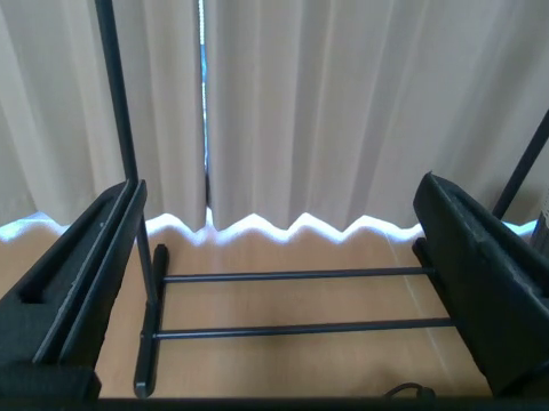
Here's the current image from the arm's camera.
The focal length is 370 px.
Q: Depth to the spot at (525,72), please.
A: 86.1 centimeters
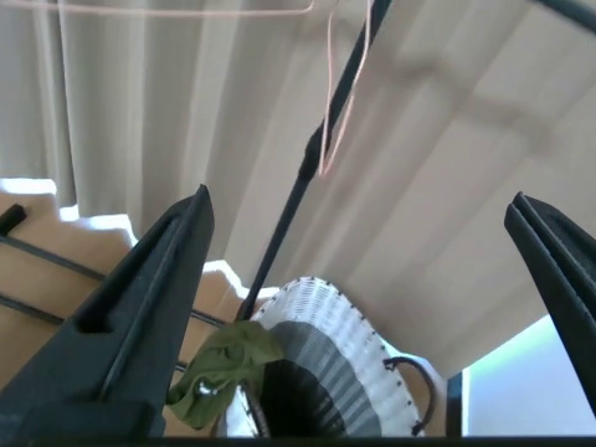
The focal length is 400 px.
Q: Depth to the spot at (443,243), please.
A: 108.4 centimeters
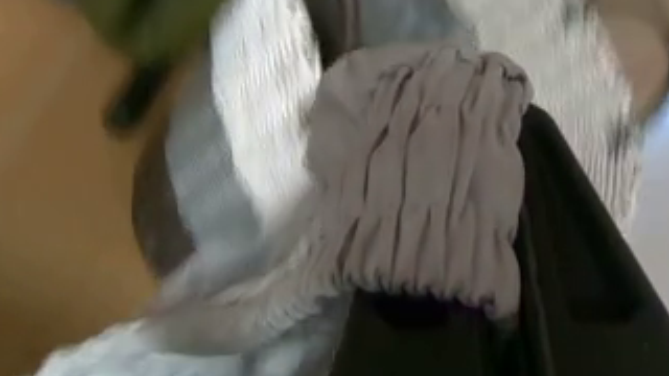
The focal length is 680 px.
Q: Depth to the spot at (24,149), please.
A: 76.4 centimeters
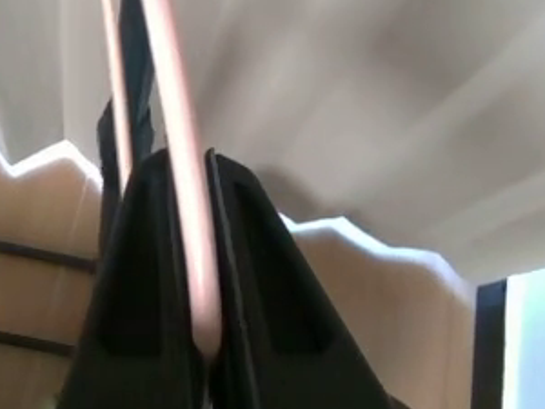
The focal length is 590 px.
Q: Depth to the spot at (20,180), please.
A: 102.9 centimeters
